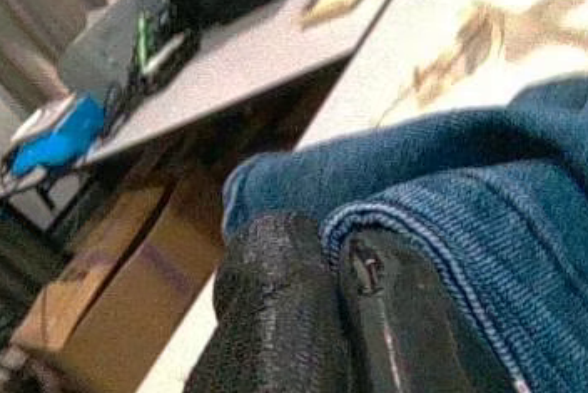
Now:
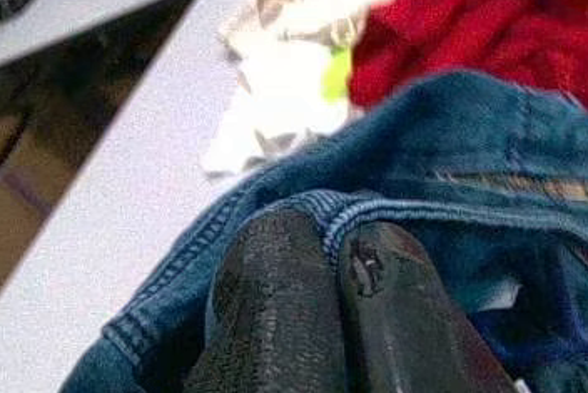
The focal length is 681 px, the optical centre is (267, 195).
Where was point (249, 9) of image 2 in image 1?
[405, 87]
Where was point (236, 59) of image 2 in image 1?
hidden
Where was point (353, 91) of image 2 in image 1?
hidden
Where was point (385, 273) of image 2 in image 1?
on the gripper
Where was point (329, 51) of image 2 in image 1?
hidden
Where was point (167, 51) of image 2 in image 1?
[312, 131]
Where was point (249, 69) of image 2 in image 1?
hidden
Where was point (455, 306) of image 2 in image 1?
on the gripper
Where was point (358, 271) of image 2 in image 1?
on the gripper
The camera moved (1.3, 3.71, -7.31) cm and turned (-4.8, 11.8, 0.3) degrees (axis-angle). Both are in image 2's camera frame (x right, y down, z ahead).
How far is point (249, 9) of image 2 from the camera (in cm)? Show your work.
Match in image 1: (405, 87)
Lens distortion: small
With the camera's turn undone = (405, 87) rotated by (4.8, -11.8, -0.3) degrees = (263, 30)
Disparity in y = 30 - 9 = 21 px
Pixels from centre = 30 - 195 = -165 px
Depth = (focal length × move down - pixels from centre × move ahead) / disparity = (681 × 3.71 - (-165) × (-7.31)) / 21 = (2526.51 - 1206.15) / 21 = 1320.36 / 21 = 62.9 cm
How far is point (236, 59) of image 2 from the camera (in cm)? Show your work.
Match in image 1: hidden, so can't triangulate
Depth by eye ≈ 62.9 cm
